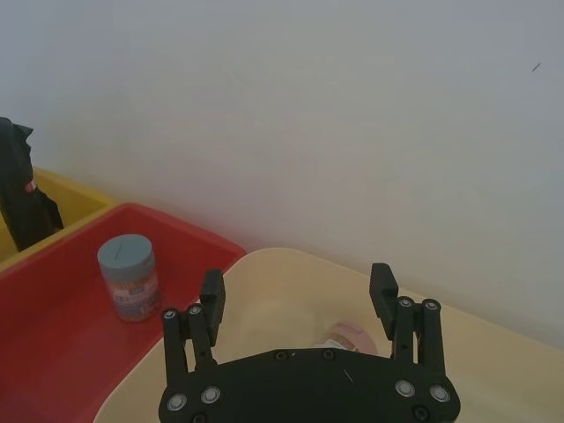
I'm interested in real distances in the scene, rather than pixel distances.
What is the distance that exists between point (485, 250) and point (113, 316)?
1.211ft

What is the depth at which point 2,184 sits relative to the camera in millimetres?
370

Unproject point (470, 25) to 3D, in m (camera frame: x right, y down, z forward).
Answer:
(0.129, -0.129, 0.238)

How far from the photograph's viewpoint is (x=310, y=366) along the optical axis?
0.370 ft

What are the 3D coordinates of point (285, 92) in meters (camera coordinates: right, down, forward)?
(0.002, -0.105, 0.305)

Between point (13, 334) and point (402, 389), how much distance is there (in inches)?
14.84

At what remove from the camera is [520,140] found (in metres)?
0.253

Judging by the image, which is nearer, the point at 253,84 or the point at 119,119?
the point at 253,84

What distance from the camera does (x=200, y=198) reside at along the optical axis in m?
0.420

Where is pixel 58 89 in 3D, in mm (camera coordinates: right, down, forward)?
(-288, -156, 438)

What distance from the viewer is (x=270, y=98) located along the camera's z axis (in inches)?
12.40

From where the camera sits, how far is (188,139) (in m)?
0.384

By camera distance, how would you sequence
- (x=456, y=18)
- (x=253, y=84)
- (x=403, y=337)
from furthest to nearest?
(x=253, y=84)
(x=456, y=18)
(x=403, y=337)

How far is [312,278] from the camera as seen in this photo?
0.353 meters

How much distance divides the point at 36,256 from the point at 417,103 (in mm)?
372

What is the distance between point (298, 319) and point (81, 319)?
226 mm

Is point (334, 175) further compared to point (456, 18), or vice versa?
point (334, 175)

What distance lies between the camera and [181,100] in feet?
1.191

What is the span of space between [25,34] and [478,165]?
20.44 inches

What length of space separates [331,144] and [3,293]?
1.064ft

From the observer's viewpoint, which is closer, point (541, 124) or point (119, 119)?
point (541, 124)

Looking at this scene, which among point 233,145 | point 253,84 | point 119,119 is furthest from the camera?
point 119,119

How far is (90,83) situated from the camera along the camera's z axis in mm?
410
